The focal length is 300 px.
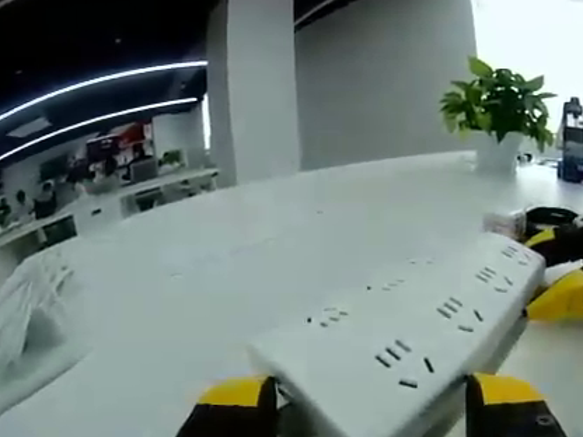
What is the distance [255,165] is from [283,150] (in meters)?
0.336

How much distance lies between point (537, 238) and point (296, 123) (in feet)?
9.557

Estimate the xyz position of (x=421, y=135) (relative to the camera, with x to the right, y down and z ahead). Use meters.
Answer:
(1.129, -0.774, 2.416)

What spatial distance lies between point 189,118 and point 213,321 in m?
5.255

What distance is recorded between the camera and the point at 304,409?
9.5 cm

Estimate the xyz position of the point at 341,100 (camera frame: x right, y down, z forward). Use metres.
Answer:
(0.507, -1.349, 3.155)

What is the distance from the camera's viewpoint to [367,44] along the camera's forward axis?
104.64 inches

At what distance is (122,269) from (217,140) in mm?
2672

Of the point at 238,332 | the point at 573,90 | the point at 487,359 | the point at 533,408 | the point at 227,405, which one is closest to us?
the point at 533,408

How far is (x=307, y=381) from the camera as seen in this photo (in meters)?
0.097

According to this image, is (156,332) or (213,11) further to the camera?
(213,11)

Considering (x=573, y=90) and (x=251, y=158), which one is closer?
(x=573, y=90)

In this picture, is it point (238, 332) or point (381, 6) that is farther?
point (381, 6)

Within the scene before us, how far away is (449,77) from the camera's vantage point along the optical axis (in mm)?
2039

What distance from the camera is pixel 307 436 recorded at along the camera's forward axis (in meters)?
0.100

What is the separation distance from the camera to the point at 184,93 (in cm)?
484.3

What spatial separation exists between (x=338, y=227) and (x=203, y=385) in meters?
0.281

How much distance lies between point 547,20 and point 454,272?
2465mm

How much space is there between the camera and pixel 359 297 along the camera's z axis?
146 millimetres

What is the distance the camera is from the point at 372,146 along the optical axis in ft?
9.634

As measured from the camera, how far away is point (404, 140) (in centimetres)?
258.2

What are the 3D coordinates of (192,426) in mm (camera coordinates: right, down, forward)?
(-34, 60, 70)

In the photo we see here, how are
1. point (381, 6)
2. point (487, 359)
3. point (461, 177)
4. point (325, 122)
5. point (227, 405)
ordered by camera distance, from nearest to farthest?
1. point (227, 405)
2. point (487, 359)
3. point (461, 177)
4. point (381, 6)
5. point (325, 122)
